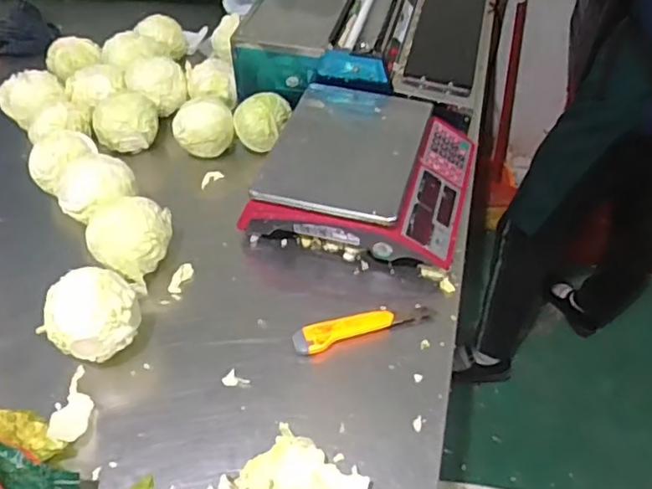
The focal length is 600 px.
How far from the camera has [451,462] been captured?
1551 millimetres

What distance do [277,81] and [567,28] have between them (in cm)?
118.1

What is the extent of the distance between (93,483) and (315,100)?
0.696 m

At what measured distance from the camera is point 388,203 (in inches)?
34.55

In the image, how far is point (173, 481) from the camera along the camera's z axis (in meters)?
0.700

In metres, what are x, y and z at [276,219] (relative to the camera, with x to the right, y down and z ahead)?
(-0.076, -0.038, 0.927)

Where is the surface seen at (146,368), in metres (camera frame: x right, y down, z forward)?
(-0.240, 0.166, 0.807)

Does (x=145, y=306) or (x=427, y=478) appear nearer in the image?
(x=427, y=478)

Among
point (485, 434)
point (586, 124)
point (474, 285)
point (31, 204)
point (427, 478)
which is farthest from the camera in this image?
point (474, 285)

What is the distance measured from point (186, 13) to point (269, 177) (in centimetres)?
77.3

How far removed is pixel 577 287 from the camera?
5.891 ft

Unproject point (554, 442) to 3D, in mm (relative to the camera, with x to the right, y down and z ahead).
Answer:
(606, 525, 1599)

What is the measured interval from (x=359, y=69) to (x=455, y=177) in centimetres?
25.1

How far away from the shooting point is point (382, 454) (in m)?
0.727

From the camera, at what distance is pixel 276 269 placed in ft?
3.036

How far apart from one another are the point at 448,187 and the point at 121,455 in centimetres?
61.5

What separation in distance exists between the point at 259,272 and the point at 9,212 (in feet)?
1.483

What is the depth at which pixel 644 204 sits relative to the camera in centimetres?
136.5

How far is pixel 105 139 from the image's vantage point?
1046 mm

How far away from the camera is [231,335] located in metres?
0.836

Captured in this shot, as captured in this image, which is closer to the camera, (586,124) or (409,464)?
(409,464)

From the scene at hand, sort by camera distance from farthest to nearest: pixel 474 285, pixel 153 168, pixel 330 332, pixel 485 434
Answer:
pixel 474 285
pixel 485 434
pixel 153 168
pixel 330 332
